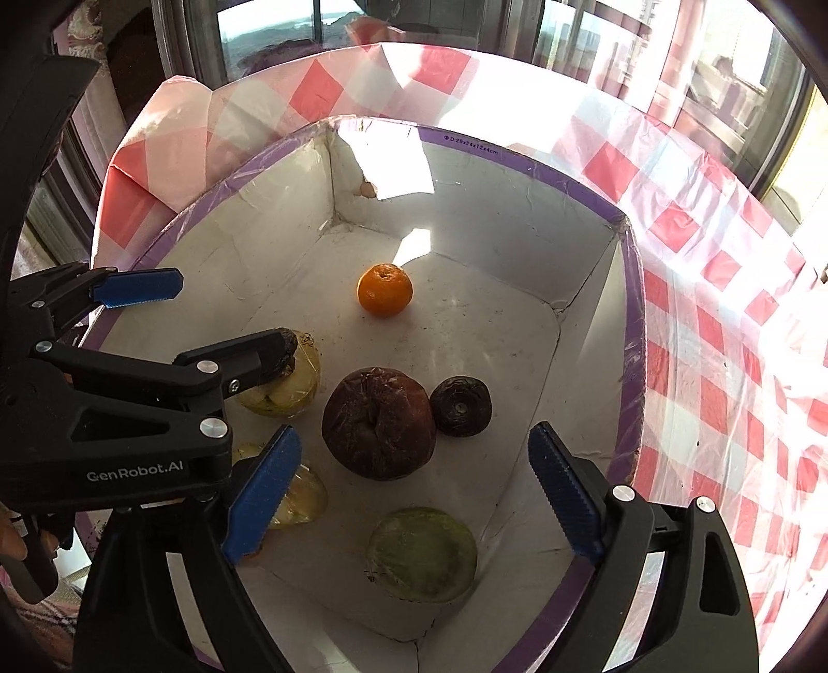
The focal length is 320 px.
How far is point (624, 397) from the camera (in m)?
0.117
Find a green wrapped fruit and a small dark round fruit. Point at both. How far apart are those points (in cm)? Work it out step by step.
Green wrapped fruit: pixel (422, 554), depth ≈ 14.2 cm
Small dark round fruit: pixel (460, 407), depth ≈ 19.9 cm
Difference across the image ≈ 7.5 cm
Depth difference = 19.9 − 14.2 = 5.7 cm
Distance = √(difference across the image² + depth difference²) = √(7.5² + 5.7²) = 9.4 cm
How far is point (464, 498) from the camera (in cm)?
19.1
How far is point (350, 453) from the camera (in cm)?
15.8
